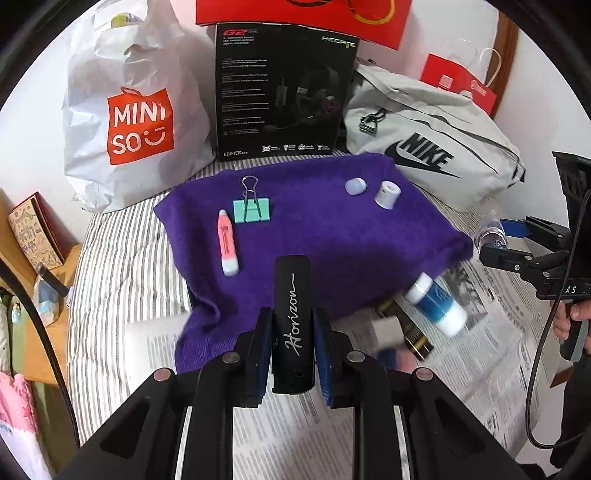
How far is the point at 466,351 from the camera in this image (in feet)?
0.63

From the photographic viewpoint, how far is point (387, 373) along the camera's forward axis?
0.07 m

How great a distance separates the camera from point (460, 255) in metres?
0.25

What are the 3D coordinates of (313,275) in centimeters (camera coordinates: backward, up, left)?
(-23.1, -1.9, -2.2)

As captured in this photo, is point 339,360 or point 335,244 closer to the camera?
point 339,360

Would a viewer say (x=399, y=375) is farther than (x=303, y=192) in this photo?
No

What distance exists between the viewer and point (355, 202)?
30.7 centimetres

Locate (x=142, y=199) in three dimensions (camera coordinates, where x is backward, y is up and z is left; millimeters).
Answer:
(-273, 84, 219)

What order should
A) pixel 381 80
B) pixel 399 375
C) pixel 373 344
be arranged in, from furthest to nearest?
pixel 381 80
pixel 373 344
pixel 399 375

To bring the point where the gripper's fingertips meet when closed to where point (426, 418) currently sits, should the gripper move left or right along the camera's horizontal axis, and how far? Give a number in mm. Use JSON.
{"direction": "right", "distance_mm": 38}

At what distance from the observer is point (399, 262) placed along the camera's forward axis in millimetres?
252

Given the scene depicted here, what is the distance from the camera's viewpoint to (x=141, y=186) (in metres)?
0.25

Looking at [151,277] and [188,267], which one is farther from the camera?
[151,277]

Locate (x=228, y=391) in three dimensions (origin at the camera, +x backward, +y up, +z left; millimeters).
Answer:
(-61, -43, 20)

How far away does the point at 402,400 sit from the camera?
0.193 feet

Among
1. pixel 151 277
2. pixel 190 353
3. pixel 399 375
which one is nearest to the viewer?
pixel 399 375

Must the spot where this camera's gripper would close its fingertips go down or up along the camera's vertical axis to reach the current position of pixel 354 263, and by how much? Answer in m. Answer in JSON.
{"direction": "up", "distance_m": 0.027}

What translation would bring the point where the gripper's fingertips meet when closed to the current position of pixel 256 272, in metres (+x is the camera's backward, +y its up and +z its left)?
(-0.095, 0.019, 0.036)

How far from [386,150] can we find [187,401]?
1.383 feet

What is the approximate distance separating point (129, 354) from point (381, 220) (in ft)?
1.12

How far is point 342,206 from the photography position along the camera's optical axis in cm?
29.9

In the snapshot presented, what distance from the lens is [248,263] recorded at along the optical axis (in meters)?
0.23

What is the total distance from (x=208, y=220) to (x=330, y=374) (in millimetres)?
232

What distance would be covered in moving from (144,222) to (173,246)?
0.336ft

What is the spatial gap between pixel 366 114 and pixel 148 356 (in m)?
0.47

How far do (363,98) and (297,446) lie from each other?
0.47m

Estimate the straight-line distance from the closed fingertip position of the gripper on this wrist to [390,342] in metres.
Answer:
0.10
